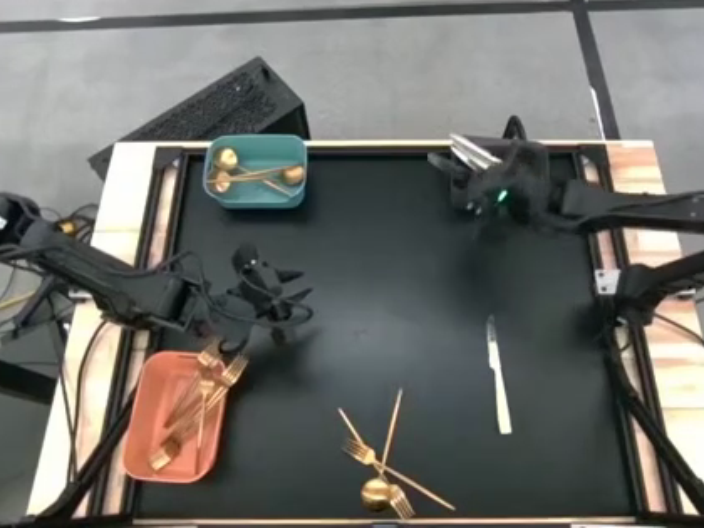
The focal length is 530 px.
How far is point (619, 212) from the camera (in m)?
0.73
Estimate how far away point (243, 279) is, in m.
0.84
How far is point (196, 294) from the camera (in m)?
0.78
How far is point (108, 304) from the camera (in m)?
0.88
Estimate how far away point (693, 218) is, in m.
0.68
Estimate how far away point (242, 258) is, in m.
0.88
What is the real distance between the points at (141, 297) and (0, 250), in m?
0.18
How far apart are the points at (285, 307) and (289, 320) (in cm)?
2.9
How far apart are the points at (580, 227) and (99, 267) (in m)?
0.67
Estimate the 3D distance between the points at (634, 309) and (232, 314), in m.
0.66
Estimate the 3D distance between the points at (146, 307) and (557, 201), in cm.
60.6
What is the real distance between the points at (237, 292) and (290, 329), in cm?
10.2
